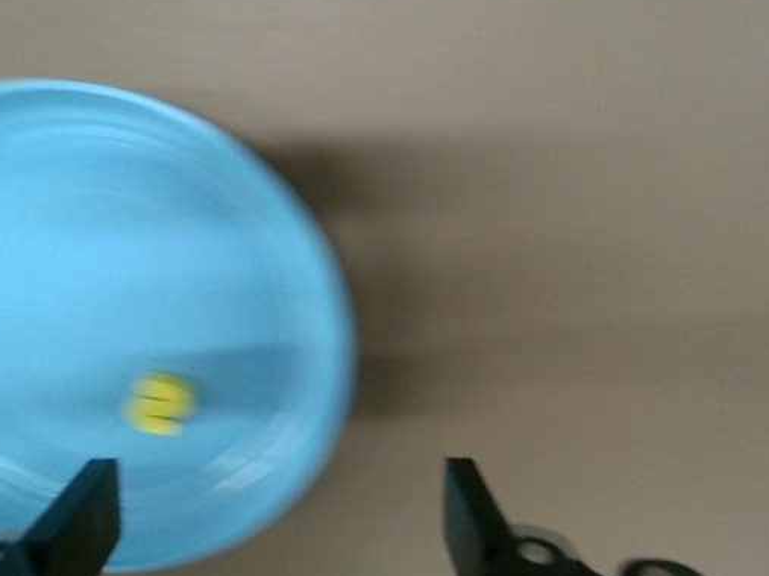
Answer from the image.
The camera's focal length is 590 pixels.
Prompt: In which direction and by how much should the end effector translate sideways to align with the blue plate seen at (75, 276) in cm? No need to be exact. Leave out the unit. Count left as positive.
Response: +9

Prompt: tcp to the blue plate along the approach axis, how far
[cm] No need to be exact. Leave out the unit.
Response: 7

